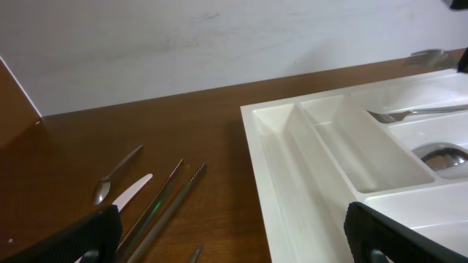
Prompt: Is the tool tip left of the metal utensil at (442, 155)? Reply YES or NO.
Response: YES

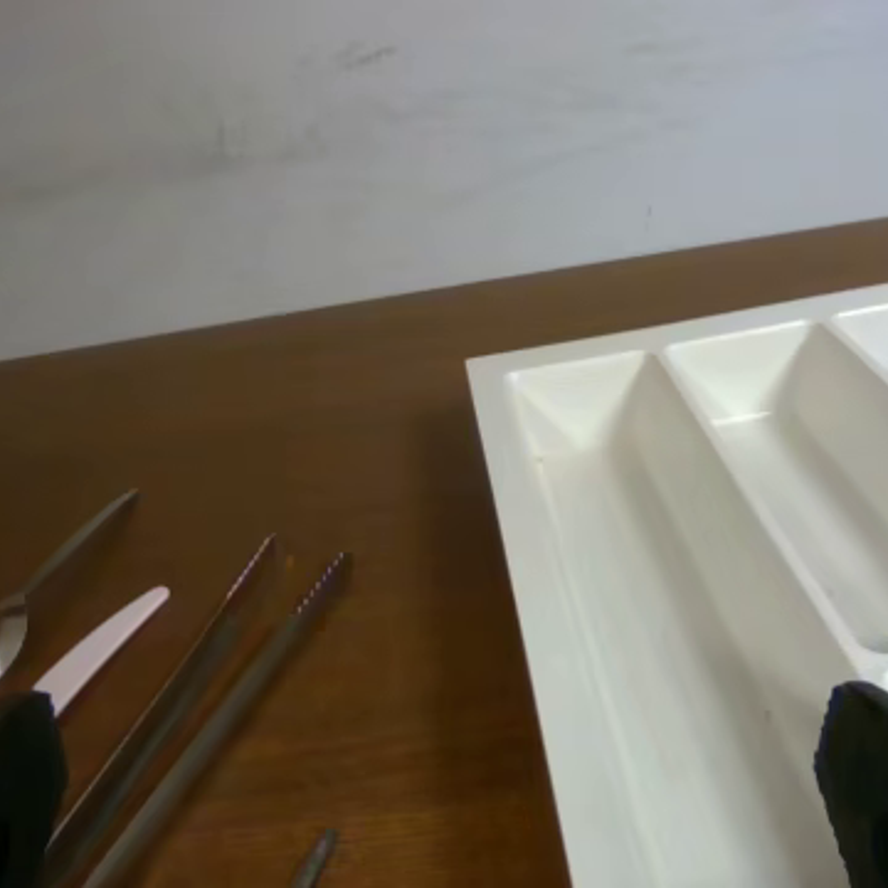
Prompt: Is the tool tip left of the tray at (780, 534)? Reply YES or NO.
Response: YES

